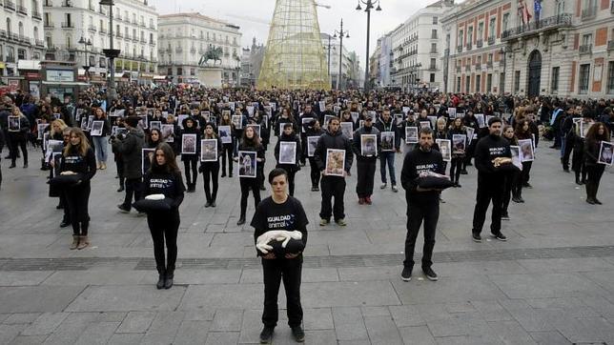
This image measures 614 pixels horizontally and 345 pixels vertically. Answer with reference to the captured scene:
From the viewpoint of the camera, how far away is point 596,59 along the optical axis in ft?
112

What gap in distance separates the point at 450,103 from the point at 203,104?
15.4 meters

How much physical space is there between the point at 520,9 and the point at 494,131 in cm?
4269

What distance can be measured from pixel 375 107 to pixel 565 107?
7.52m

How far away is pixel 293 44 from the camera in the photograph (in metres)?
45.1

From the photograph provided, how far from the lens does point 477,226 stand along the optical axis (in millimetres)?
7789

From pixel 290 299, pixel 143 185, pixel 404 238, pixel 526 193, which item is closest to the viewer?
pixel 290 299

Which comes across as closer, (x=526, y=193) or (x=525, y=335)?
(x=525, y=335)

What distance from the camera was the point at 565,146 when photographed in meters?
14.1

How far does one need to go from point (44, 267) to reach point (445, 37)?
69178 millimetres

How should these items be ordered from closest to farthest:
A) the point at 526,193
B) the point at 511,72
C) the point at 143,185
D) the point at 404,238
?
the point at 143,185 → the point at 404,238 → the point at 526,193 → the point at 511,72

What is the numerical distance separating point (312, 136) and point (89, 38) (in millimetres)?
67573

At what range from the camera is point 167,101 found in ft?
82.8

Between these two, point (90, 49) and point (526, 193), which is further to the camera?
point (90, 49)

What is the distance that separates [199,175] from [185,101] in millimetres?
8992

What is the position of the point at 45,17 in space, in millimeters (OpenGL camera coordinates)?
(-34060, 20163, -68125)

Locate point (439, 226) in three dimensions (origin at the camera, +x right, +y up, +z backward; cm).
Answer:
(217, -88, -859)

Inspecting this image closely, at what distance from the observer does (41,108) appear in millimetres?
16859

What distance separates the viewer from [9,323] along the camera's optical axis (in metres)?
5.04

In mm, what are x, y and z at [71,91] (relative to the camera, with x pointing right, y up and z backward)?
(-12432, 4244, -27578)

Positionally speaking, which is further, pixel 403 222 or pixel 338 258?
pixel 403 222

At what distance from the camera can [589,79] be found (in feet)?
114

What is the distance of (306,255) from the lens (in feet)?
23.4
